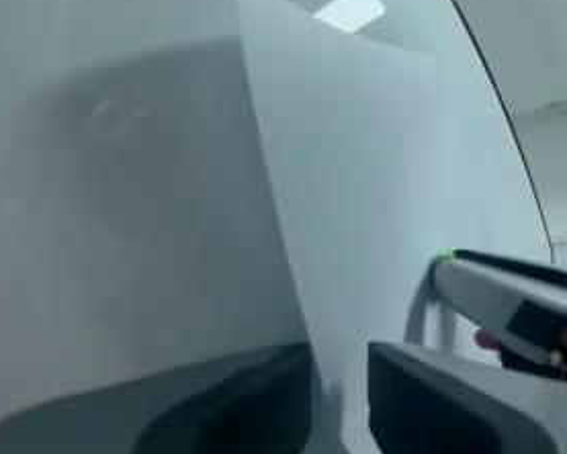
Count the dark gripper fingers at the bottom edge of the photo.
There are two dark gripper fingers.
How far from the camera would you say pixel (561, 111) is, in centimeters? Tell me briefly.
That's 178.6 centimetres.
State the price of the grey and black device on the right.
Can't tell from the photo
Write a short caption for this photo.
Gripper over a pale surface
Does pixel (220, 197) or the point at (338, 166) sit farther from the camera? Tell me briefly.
The point at (338, 166) lies farther out.
